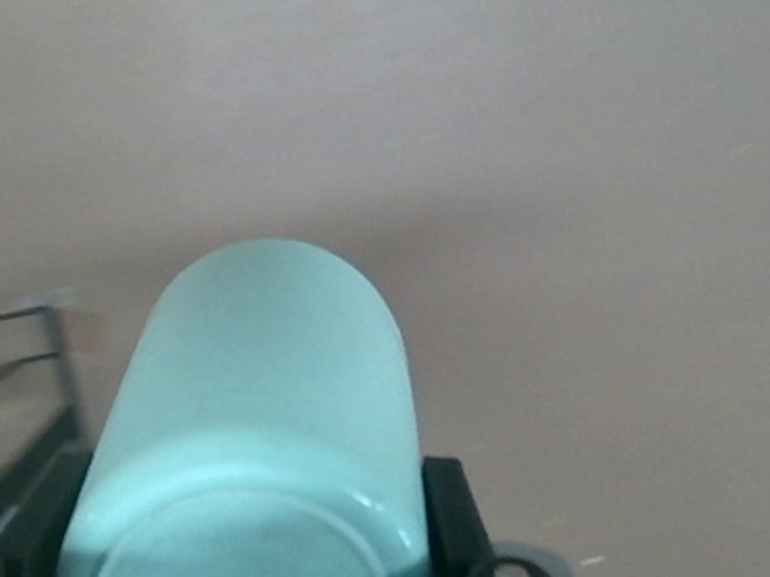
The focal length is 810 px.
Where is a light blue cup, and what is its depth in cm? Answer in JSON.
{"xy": [243, 551], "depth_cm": 10.9}
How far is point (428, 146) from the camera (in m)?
0.45
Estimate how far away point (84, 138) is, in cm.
44.8
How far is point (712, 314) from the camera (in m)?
0.46
